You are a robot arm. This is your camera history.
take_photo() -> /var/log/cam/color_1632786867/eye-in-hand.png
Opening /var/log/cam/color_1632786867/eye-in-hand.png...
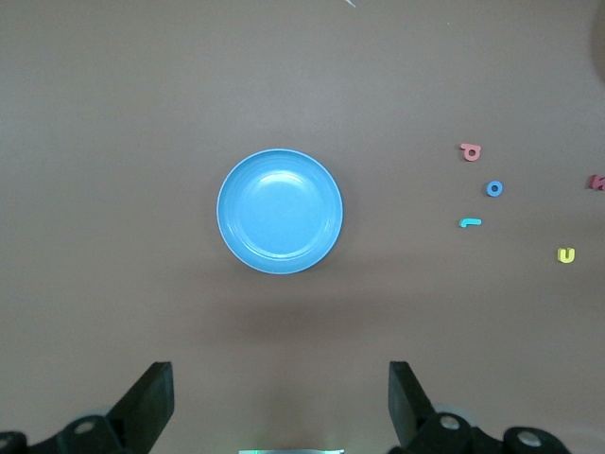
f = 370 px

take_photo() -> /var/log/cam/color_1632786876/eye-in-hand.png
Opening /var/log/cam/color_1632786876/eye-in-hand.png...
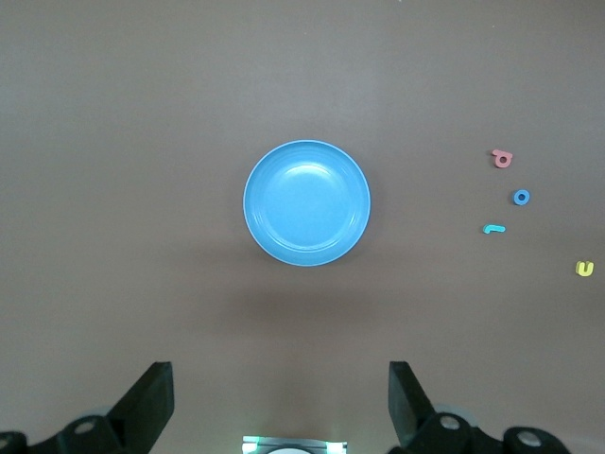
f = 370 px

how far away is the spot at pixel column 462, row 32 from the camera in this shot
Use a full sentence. Relative to the camera, the spot at pixel column 462, row 32 sits at a depth of 21 inches.
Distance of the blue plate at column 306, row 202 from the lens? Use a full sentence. Relative to the camera, the blue plate at column 306, row 202 sits at a depth of 23 inches.
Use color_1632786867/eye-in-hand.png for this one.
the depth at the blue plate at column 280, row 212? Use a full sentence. The blue plate at column 280, row 212 sits 23 inches from the camera.
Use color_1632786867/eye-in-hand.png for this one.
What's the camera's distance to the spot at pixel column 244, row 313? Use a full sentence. The spot at pixel column 244, row 313 appears at a camera distance of 25 inches.
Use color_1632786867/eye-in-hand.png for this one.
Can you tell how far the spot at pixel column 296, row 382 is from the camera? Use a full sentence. Along the camera's viewing axis, the spot at pixel column 296, row 382 is 25 inches out.
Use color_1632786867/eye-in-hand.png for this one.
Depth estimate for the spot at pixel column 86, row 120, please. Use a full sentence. Along the camera's viewing axis, the spot at pixel column 86, row 120 is 23 inches out.
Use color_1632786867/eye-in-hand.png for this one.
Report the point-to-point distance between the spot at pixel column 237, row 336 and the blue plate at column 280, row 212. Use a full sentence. From the spot at pixel column 237, row 336 to the blue plate at column 280, row 212 it is 9 inches.
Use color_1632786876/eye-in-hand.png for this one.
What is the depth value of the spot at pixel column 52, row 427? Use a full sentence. The photo places the spot at pixel column 52, row 427 at a depth of 27 inches.
